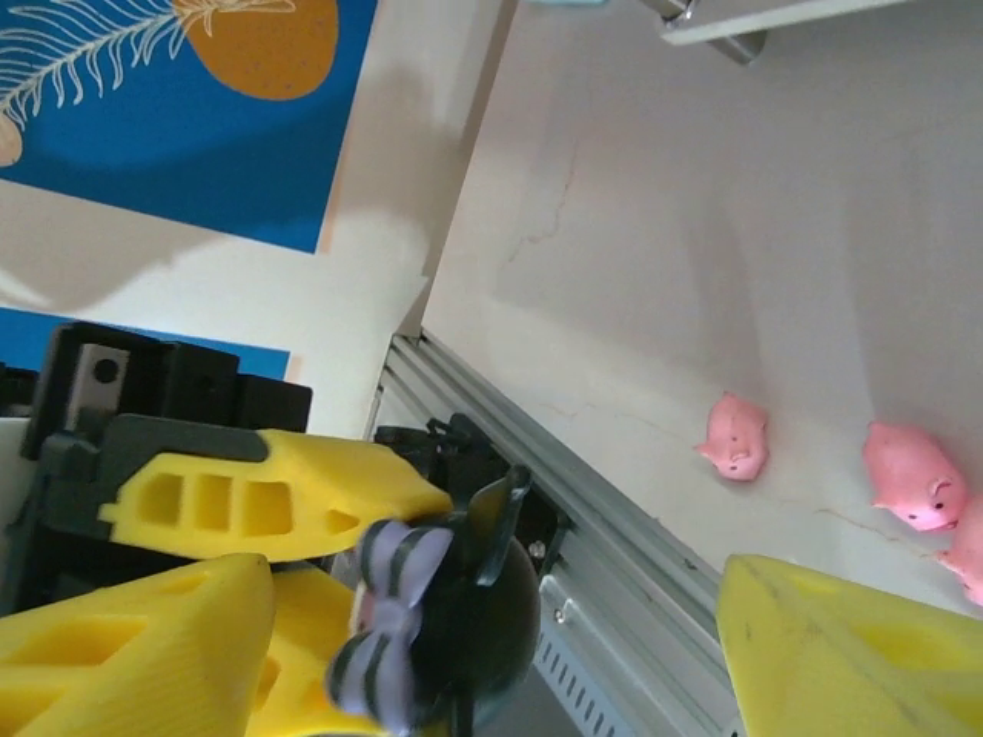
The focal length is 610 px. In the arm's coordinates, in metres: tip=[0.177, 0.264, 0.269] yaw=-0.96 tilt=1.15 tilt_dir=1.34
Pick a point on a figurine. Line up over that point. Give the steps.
Figurine: pixel (461, 614)
Where the gripper would land: right of the image
Gap right in the image ≈ -0.012 m
Gap up in the image ≈ -0.006 m
Image right, in the arm's axes = (cos(yaw), sin(yaw)) = (cos(-0.96), sin(-0.96)) = (0.574, -0.819)
Image up, in the arm's axes = (-sin(yaw), cos(yaw)) = (0.819, 0.574)
Move = gap right * image right + gap up * image up = -0.012 * (0.574, -0.819) + (-0.006) * (0.819, 0.574) = (-0.012, 0.006) m
New position = tip + move = (0.177, 0.264) + (-0.012, 0.006) = (0.165, 0.270) m
Distance to move = sqrt((-0.012)^2 + 0.006^2) = 0.013 m
Lined up before the move (within 0.02 m)? 0.013 < 0.02, so yes
